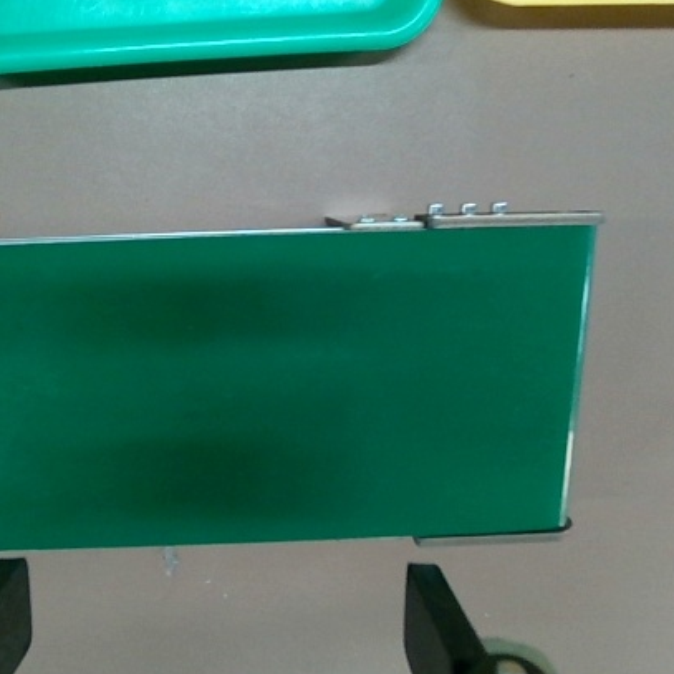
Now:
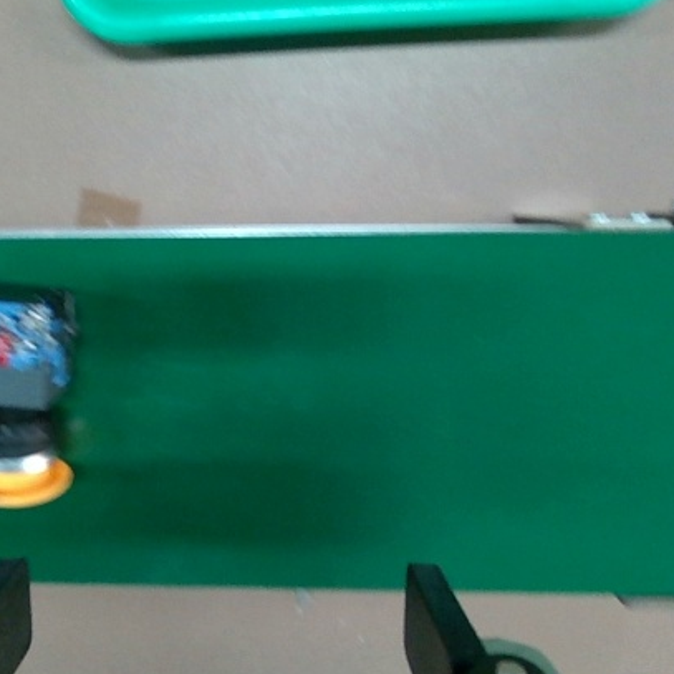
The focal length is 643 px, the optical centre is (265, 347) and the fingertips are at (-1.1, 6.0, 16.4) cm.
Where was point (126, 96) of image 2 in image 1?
out of view
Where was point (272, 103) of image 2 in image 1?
[108, 125]
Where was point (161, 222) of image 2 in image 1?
[14, 233]
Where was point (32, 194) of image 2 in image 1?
out of view
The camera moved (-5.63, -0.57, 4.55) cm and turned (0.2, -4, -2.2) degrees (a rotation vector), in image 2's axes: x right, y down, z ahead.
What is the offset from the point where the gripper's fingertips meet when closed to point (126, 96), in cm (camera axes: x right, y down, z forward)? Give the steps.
In image 1: out of view, so can't triangulate
Estimated depth: about 28.9 cm
Right of the camera = (x - centre x) * depth / focal length = (126 - 265) * 28.9 / 643 = -6.2 cm
Down from the camera = (y - centre y) * depth / focal length = (96 - 347) * 28.9 / 643 = -11.3 cm
From the fingertips = (right, down, depth) - fingertips = (-6.2, -11.3, 28.9) - (-1.1, 6.0, 16.4) = (-5.1, -17.3, 12.5) cm
Between the fingers? no
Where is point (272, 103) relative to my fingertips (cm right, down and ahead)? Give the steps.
In image 1: (108, 125)
Lens distortion: small
Without the rotation = (108, 125) rotated by (-0.2, 4, 2.2) degrees = (163, 126)
Disparity in x = 163 - 272 = -109 px
Pixels from centre = 163 - 265 = -102 px
Depth = (focal length * move right - pixels from centre * move ahead) / disparity = (643 * (-5.63) - (-102) * 4.55) / (-109) = (-3620.09 - (-464.1)) / (-109) = -3155.99 / (-109) = 29.0 cm
Right of the camera = (x - centre x) * depth / focal length = (272 - 265) * 29.0 / 643 = 0.3 cm
Down from the camera = (y - centre y) * depth / focal length = (103 - 347) * 29.0 / 643 = -11.0 cm
From the fingertips = (right, down, depth) - fingertips = (0.3, -11.0, 29.0) - (-1.1, 6.0, 16.4) = (1.4, -17.0, 12.6) cm
Between the fingers? no
